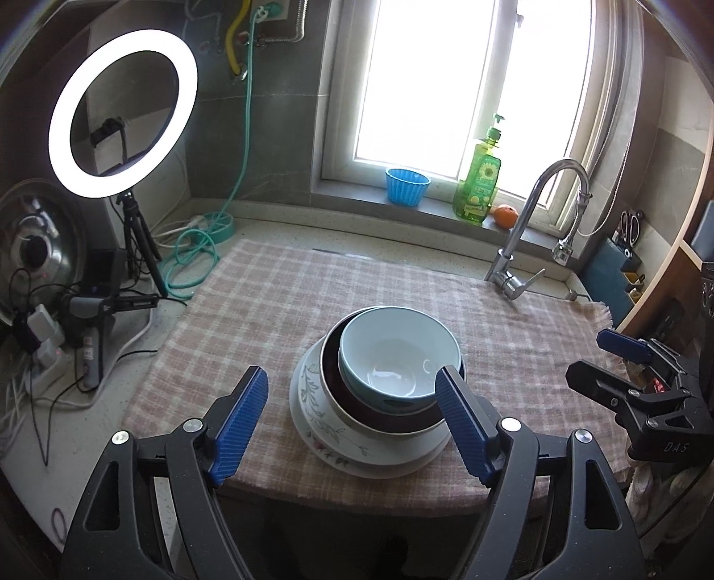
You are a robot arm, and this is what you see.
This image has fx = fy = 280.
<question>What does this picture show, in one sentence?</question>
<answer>It shows a kitchen counter by a window with stacked dishes on a checked cloth, seen from behind a gripper's open jaws.</answer>
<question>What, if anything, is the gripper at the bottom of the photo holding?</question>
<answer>The gripper isn't holding anything; its jaws are open.</answer>
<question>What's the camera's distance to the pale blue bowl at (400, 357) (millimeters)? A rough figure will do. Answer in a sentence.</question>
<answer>Seen from the camera, the pale blue bowl at (400, 357) lies at a depth of 256 millimeters.</answer>
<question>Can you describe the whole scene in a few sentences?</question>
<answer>A stack of bowls and plates sits on a checked cloth spread over a counter beneath a bright window. A lit ring light on a tripod and a tangle of cables are on the left, while a curved metal faucet is on the right. Gripper jaws with blue pads reach in from the bottom of the view.</answer>
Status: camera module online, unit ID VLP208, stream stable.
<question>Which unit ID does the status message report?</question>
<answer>The unit ID is VLP208.</answer>
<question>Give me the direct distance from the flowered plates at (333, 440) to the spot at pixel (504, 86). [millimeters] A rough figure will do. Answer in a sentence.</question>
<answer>The actual distance between the flowered plates at (333, 440) and the spot at pixel (504, 86) is close to 848 millimeters.</answer>
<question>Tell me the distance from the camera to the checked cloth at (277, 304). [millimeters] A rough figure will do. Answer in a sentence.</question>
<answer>By my estimate, the checked cloth at (277, 304) is 418 millimeters from the camera.</answer>
